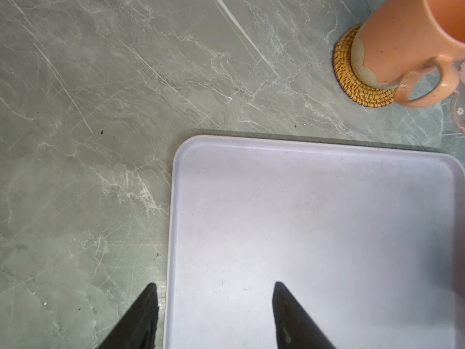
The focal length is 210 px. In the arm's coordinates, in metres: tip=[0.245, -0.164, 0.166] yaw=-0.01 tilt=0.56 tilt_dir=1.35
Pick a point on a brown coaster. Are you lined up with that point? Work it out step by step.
Brown coaster: pixel (369, 96)
Going straight down, the gripper lands at: (200, 233)
Error right in the picture: about 0.220 m
Error up in the picture: about 0.161 m
Picture right, in the arm's axes = (cos(yaw), sin(yaw)) = (cos(-0.01), sin(-0.01)) = (1.000, -0.010)
Picture up, in the arm's axes = (-sin(yaw), cos(yaw)) = (0.010, 1.000)
Move = error right * picture right + error up * picture up = 0.220 * (1.000, -0.010) + 0.161 * (0.010, 1.000) = (0.222, 0.159) m
New position = tip + move = (0.245, -0.164) + (0.222, 0.159) = (0.467, -0.005) m
Length of the move = sqrt(0.222^2 + 0.159^2) = 0.273 m
Lined up (within 0.02 m)? 0.273 >= 0.02, so no
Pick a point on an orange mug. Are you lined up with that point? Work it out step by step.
Orange mug: pixel (420, 32)
Going straight down, the gripper lands at: (200, 233)
Error right in the picture: about 0.192 m
Error up in the picture: about 0.178 m
Picture right, in the arm's axes = (cos(yaw), sin(yaw)) = (cos(-0.01), sin(-0.01)) = (1.000, -0.010)
Picture up, in the arm's axes = (-sin(yaw), cos(yaw)) = (0.010, 1.000)
Move = error right * picture right + error up * picture up = 0.192 * (1.000, -0.010) + 0.178 * (0.010, 1.000) = (0.194, 0.176) m
New position = tip + move = (0.245, -0.164) + (0.194, 0.176) = (0.439, 0.012) m
Length of the move = sqrt(0.194^2 + 0.176^2) = 0.262 m
Lined up (within 0.02 m)? 0.262 >= 0.02, so no
